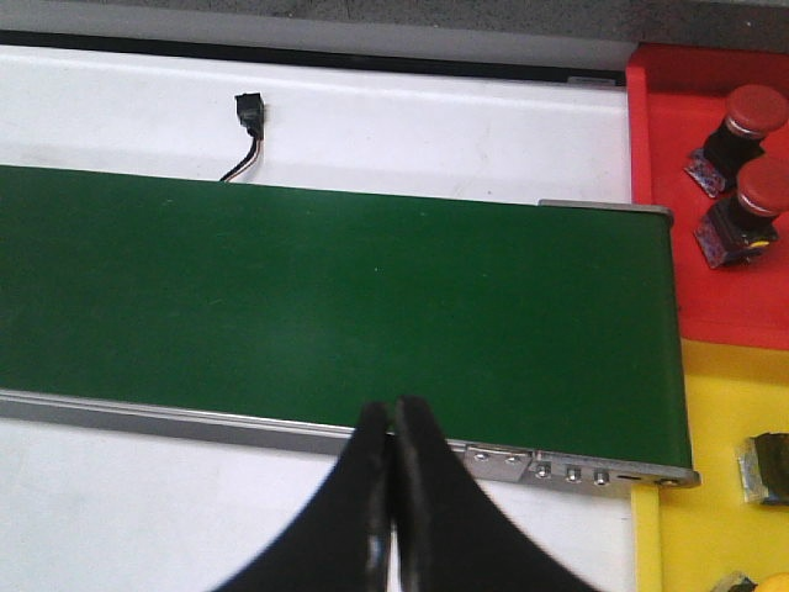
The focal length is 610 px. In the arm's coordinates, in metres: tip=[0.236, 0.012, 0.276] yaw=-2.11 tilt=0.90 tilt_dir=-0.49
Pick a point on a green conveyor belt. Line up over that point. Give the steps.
Green conveyor belt: at (277, 302)
Spot straight below the gripper: (433, 566)
Gap right in the image ≈ -0.083 m
Gap up in the image ≈ 0.138 m
Image right, in the arm's axes = (cos(yaw), sin(yaw)) = (cos(-2.11), sin(-2.11)) = (-0.513, -0.858)
Image up, in the arm's axes = (-sin(yaw), cos(yaw)) = (0.858, -0.513)
Move = gap right * image right + gap up * image up = -0.083 * (-0.513, -0.858) + 0.138 * (0.858, -0.513) = (0.161, 0.000) m
Target = tip + move = (0.236, 0.012) + (0.161, 0.000) = (0.397, 0.012) m
Length of the move = sqrt(0.161^2 + 0.000^2) = 0.161 m
Already lined up (within 0.02 m)? 0.161 >= 0.02, so no
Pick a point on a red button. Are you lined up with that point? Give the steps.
Red button: at (757, 107)
Spot straight below the gripper: (433, 566)
Gap right in the image ≈ 0.216 m
Gap up in the image ≈ 0.258 m
Image right, in the arm's axes = (cos(yaw), sin(yaw)) = (cos(-2.11), sin(-2.11)) = (-0.513, -0.858)
Image up, in the arm's axes = (-sin(yaw), cos(yaw)) = (0.858, -0.513)
Move = gap right * image right + gap up * image up = 0.216 * (-0.513, -0.858) + 0.258 * (0.858, -0.513) = (0.111, -0.318) m
Target = tip + move = (0.236, 0.012) + (0.111, -0.318) = (0.347, -0.306) m
Length of the move = sqrt(0.111^2 + (-0.318)^2) = 0.337 m
Lined up (within 0.02 m)? 0.337 >= 0.02, so no
